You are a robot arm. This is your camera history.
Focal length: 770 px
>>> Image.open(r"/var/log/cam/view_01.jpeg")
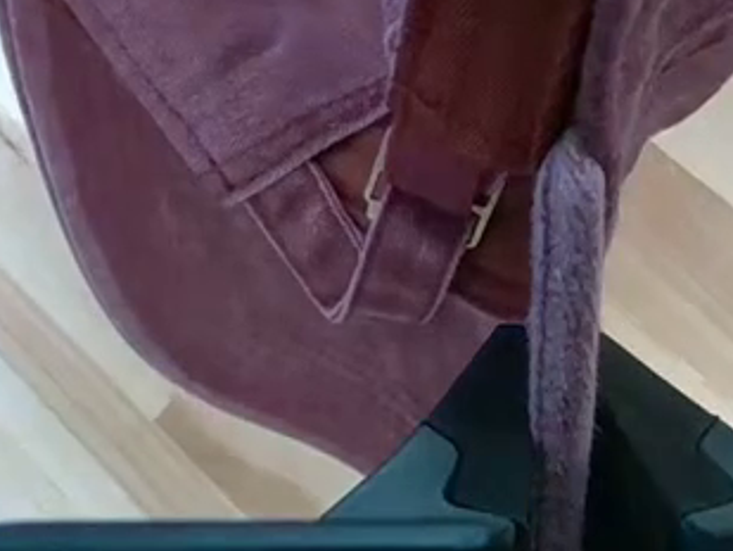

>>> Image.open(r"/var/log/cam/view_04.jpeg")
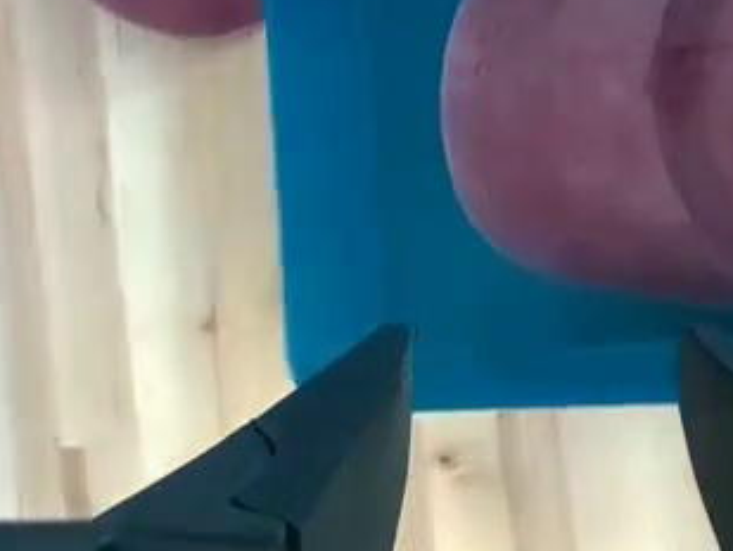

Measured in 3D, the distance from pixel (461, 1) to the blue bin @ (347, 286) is 5 in.
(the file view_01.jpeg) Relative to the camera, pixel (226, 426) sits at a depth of 11 in.
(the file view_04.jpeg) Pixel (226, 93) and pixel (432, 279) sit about 5 in from each other.
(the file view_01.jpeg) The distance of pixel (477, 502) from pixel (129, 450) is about 10 in.
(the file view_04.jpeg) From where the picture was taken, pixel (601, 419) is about 11 in away.
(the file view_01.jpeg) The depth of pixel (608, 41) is 3 in.
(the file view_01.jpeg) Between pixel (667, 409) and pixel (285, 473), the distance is 8 in.
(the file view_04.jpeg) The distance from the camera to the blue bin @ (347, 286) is 12 in.
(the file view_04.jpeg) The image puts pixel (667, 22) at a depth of 9 in.
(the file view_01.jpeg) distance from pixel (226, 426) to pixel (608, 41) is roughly 9 in
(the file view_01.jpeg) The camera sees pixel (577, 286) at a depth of 3 in.
